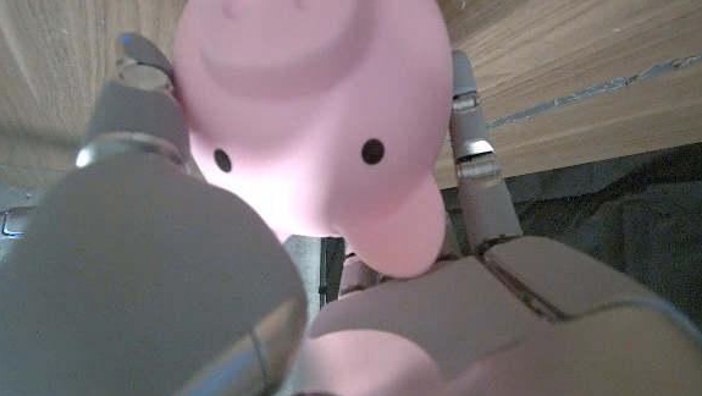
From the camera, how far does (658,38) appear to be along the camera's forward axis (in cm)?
14.0

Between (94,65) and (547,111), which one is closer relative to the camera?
(94,65)

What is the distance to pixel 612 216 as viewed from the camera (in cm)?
40.4

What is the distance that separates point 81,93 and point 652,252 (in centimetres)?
63.6

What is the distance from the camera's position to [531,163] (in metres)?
0.32

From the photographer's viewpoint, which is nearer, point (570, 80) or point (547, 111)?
point (570, 80)

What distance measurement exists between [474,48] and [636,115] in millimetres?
169

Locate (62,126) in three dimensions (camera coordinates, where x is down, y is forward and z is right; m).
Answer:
(-0.053, 0.226, -0.235)

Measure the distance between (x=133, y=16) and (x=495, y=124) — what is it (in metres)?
0.24

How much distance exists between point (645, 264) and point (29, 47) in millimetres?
638

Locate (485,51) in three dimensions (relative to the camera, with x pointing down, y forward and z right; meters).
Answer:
(-0.073, 0.150, 0.074)

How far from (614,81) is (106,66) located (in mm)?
307

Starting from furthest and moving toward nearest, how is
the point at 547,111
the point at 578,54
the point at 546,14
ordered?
the point at 547,111 → the point at 578,54 → the point at 546,14

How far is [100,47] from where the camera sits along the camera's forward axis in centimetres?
14.5

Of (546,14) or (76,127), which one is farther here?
(76,127)

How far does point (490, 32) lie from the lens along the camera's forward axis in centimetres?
13.7

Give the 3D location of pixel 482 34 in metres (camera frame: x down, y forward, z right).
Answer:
(-0.075, 0.139, 0.067)

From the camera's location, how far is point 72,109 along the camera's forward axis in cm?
20.1

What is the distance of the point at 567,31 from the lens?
0.445 ft

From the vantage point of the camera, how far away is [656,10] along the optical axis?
12.5 centimetres

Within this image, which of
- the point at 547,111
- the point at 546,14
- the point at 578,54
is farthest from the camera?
the point at 547,111

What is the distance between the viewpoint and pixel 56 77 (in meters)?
0.17

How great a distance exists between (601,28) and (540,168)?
231mm
